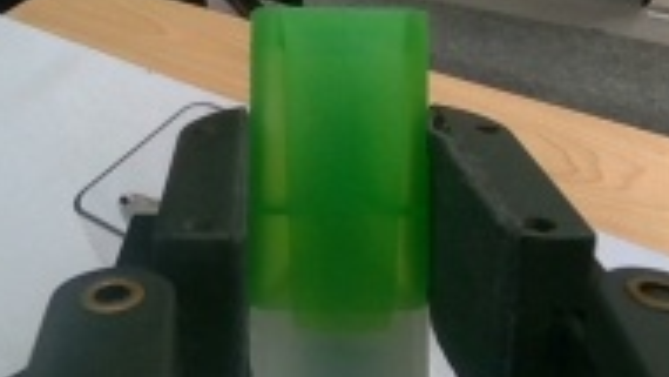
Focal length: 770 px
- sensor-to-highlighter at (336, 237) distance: 94mm
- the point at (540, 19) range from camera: 1646mm
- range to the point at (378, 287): 95mm
